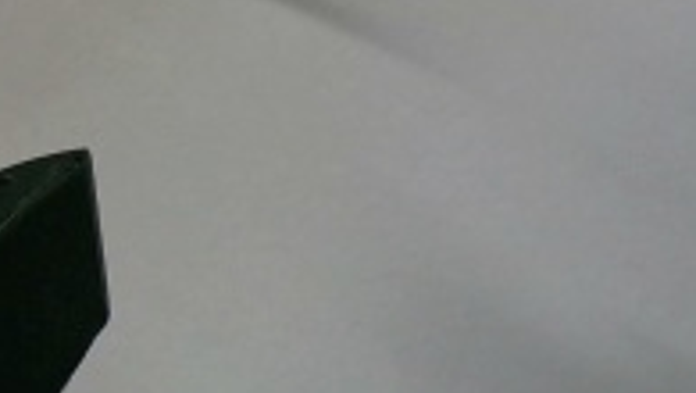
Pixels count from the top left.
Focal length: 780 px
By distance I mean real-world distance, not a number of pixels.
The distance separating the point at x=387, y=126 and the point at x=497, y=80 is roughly 2.9cm.
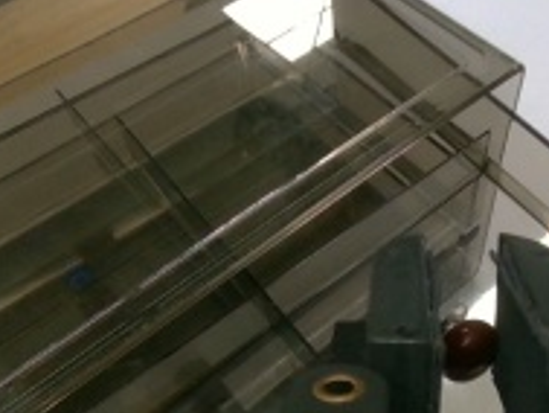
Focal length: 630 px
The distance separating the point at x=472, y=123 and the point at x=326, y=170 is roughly 4.3cm.
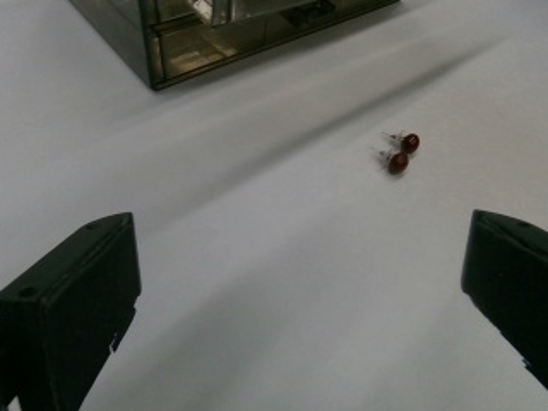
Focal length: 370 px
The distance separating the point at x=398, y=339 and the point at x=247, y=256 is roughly 6.7cm.
